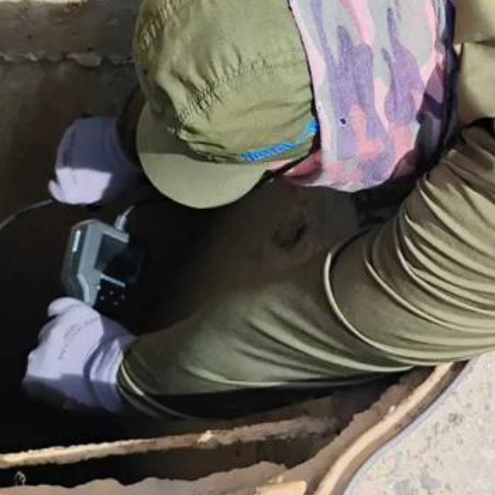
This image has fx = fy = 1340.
Question: Could you tell me the width of the handheld measuring device? I need it in m.
Answer: about 0.1 meters

Question: From this vantage point, how far off is the handheld measuring device? I need it in m.
Answer: about 1.5 meters

Question: width of the white glove at pixel (78, 358)? I need it in m.
Answer: about 0.1 meters

